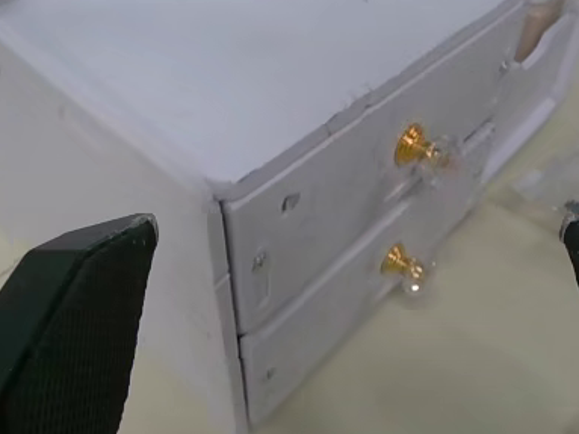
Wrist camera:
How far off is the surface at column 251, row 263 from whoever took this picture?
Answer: Depth: 14.6 cm.
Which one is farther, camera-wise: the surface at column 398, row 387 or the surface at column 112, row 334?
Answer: The farther one is the surface at column 398, row 387.
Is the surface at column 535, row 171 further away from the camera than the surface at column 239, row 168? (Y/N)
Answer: Y
